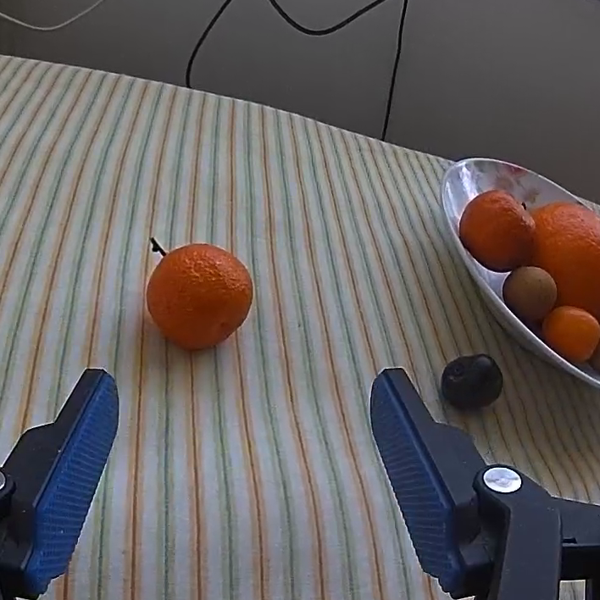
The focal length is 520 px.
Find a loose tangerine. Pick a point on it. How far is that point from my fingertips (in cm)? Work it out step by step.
Where the fingertips would meet: pixel (245, 379), depth ≈ 13.1 cm
Loose tangerine: pixel (200, 296), depth ≈ 16.8 cm
Ahead = object depth − fingertip depth = 16.8 − 13.1 = 3.7 cm
Right of the fingertips ≈ -1.5 cm
Down from the fingertips ≈ -1.8 cm
Distance = √(ahead² + right² + down²) = √(3.7² + (-1.5)² + (-1.8)²) = 4.4 cm
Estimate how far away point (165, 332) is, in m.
0.174
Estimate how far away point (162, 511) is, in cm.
13.5
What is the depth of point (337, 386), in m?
0.188
